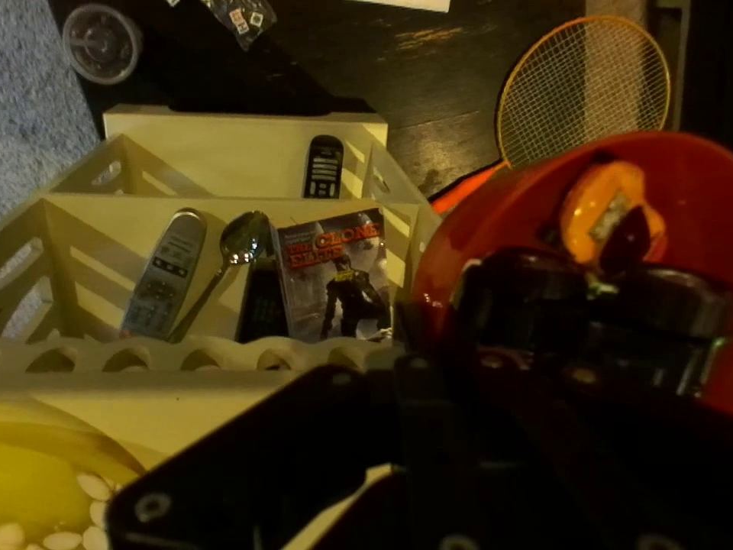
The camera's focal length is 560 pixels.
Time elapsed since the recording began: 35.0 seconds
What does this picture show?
A robot gripper is above a cream-colored divided tray holding remotes, a spoon and a book, with a red container and a racket nearby.
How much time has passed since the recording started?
35.0 seconds
the depth at the spot at column 384, row 290?
Roughly 23.1 inches.
If you measured from the camera, would the book located at column 336, row 283 or the spot at column 563, row 27 be closer?
The closer one is the book located at column 336, row 283.
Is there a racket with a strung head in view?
Yes, there is.
